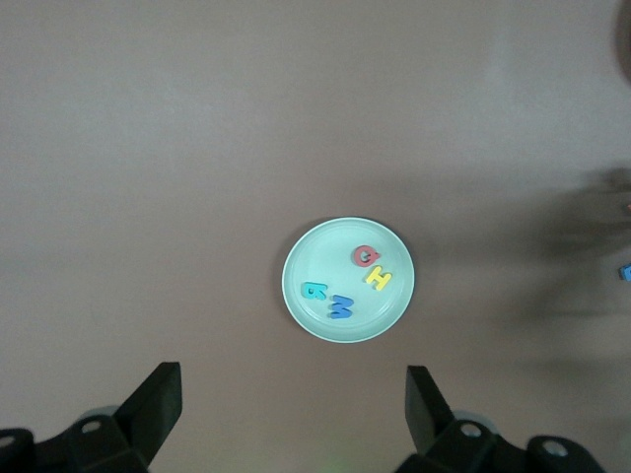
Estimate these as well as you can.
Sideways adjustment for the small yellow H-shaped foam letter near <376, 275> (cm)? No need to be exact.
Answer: Something like 10 centimetres right.
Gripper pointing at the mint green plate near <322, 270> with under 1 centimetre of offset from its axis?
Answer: Nope
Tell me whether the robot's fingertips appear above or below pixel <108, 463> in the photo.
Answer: The robot's fingertips appear above pixel <108, 463> in the photo.
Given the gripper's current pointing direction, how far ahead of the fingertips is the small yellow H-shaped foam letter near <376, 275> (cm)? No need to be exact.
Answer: Roughly 43 centimetres ahead of the tips.
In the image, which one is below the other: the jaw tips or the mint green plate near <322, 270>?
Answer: The jaw tips appear below the mint green plate near <322, 270> in the image.
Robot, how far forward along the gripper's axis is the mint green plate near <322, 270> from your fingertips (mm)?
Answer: Estimated 428 millimetres.
